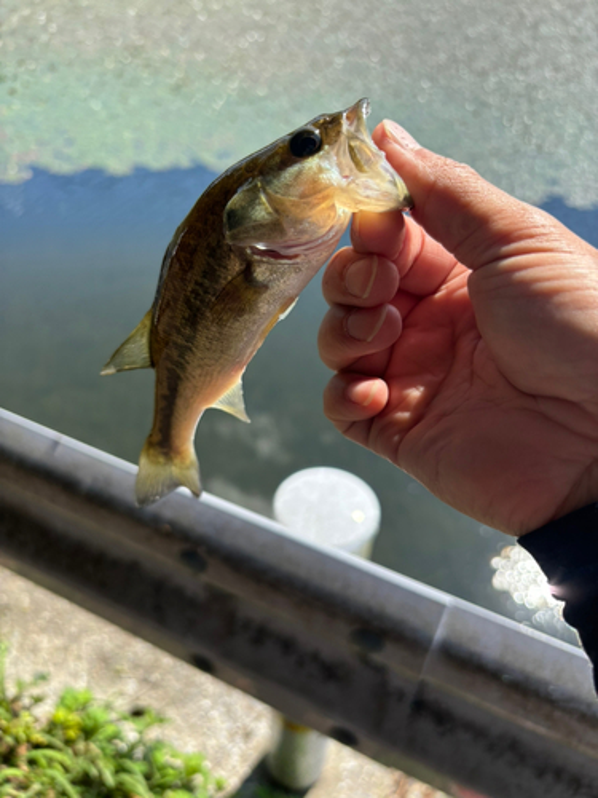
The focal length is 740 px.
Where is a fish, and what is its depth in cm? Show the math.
Position in the image: (244, 278)
Edge pixels: (136, 498), (362, 99)
Apparent span = √((362 − 136)² + (498 − 99)²) = 459 px
Real span ≈ 13.0 cm
Depth = focal length × real span ÷ apparent span = 740 × 13.0 ÷ 459 = 21.0 cm
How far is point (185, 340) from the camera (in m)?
0.224
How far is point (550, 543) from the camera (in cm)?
23.4
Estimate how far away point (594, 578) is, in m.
0.221
